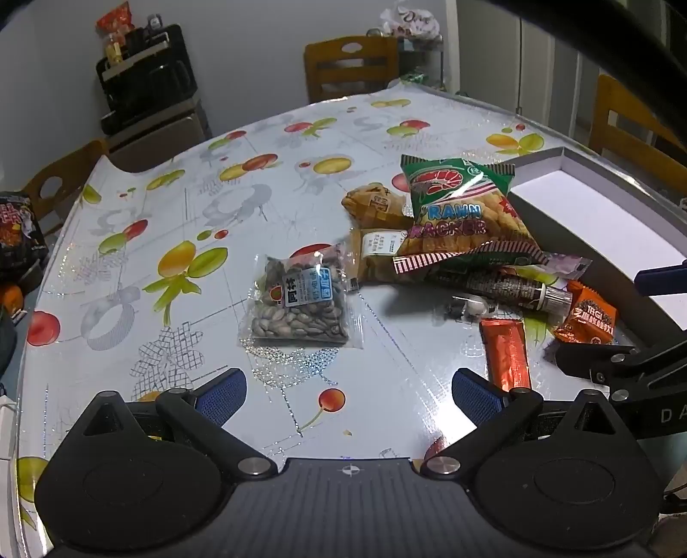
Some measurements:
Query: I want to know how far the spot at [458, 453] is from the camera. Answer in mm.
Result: approximately 63 mm
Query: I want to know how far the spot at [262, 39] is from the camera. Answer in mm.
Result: approximately 1048 mm
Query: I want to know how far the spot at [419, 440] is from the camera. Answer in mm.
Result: approximately 178 mm
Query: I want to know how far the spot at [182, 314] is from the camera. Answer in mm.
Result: approximately 275 mm
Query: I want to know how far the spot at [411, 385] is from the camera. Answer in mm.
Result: approximately 204 mm
